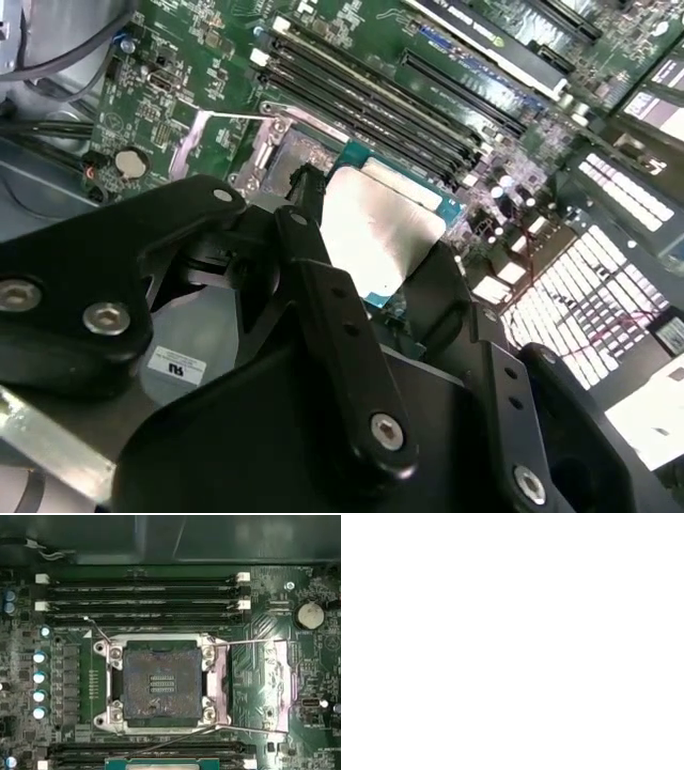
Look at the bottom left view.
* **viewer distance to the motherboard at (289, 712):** 30 centimeters
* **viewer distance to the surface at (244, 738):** 30 centimeters
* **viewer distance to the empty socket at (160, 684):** 30 centimeters
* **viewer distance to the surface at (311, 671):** 31 centimeters
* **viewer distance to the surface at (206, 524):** 23 centimeters
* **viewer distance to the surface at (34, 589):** 29 centimeters
